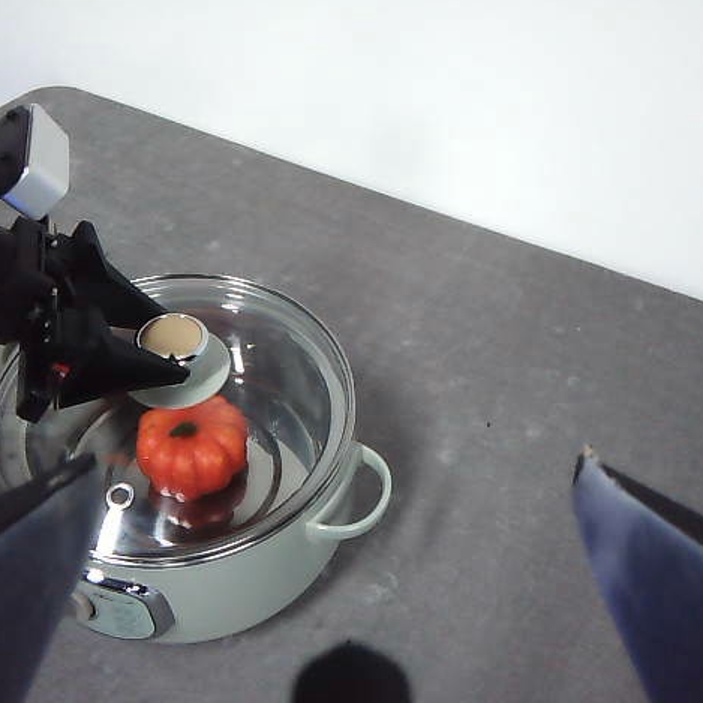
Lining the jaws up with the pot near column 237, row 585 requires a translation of 62 millimeters to the left and 218 millimeters down.
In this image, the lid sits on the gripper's left.
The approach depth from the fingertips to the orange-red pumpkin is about 297 millimeters.
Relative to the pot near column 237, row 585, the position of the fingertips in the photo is higher.
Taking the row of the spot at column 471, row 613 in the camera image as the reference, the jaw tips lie above it.
